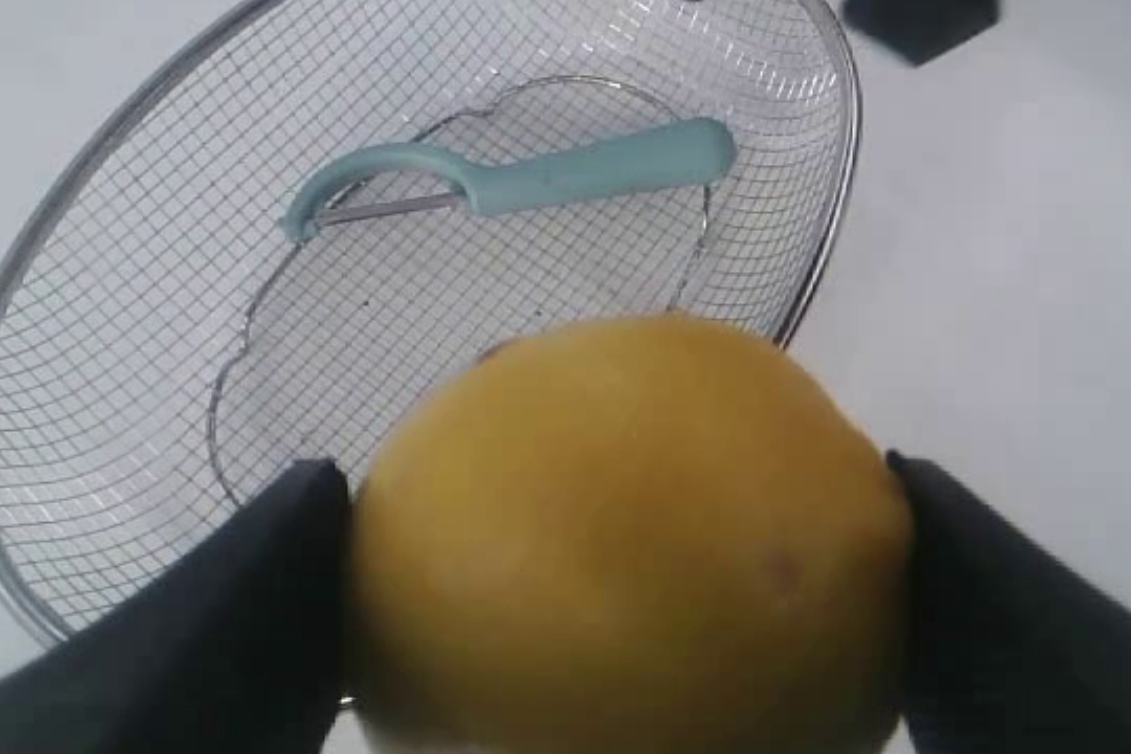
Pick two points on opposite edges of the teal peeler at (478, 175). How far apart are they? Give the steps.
True size ≈ 15.7 cm
Endpoints: (293, 200), (734, 143)
Apparent size = √((734 - 293)² + (200 - 143)²) = 445 px
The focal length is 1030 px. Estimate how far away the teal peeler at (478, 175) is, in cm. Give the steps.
Depth = focal length × true size / apparent size = 1030 × 15.7 / 445 = 36.3 cm
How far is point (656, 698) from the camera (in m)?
0.07
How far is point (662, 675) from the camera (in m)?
0.07
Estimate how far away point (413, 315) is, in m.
0.35
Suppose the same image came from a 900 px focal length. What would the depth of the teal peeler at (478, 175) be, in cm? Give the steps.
Depth = focal length × true size / apparent size = 900 × 15.7 / 445 = 31.8 cm
